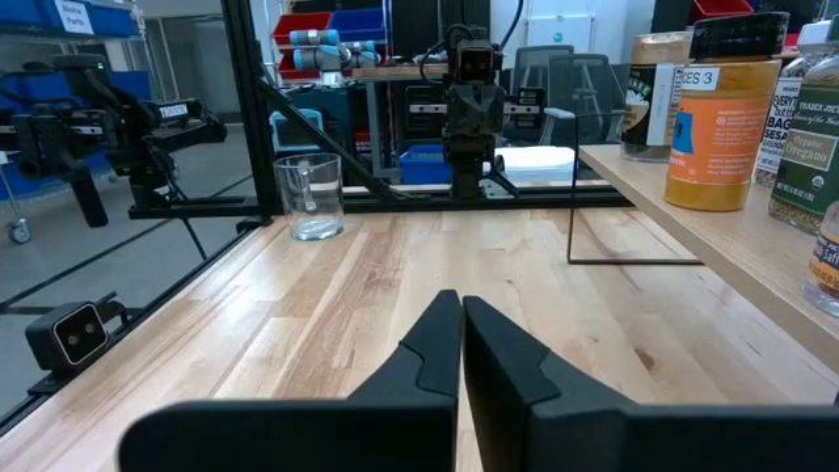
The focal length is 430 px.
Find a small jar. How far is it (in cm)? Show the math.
Location: (662, 47)
Opposite edges: (642, 160), (663, 33)
Apparent size = √((663 − 642)² + (160 − 33)²) = 129 px
True size ≈ 10.9 cm
Distance = focal length × true size / apparent size = 430 × 10.9 / 129 = 36.3 cm
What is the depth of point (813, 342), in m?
0.152
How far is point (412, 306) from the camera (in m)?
0.464
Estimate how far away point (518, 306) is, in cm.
45.3
